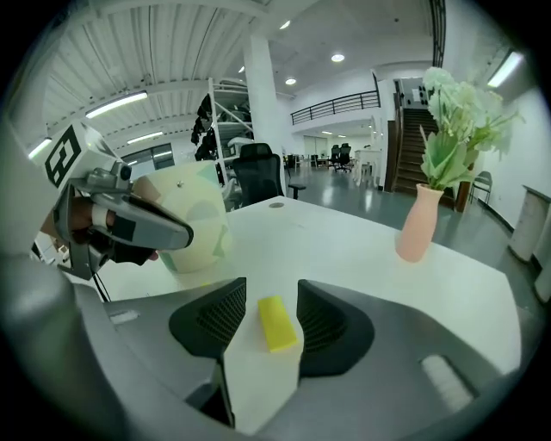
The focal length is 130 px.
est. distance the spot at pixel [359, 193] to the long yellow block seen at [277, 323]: 259 centimeters
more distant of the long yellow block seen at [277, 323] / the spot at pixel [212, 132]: the spot at pixel [212, 132]
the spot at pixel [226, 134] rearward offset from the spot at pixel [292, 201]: 112 centimeters
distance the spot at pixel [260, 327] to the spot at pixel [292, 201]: 44 centimeters
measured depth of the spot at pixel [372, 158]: 200 centimeters
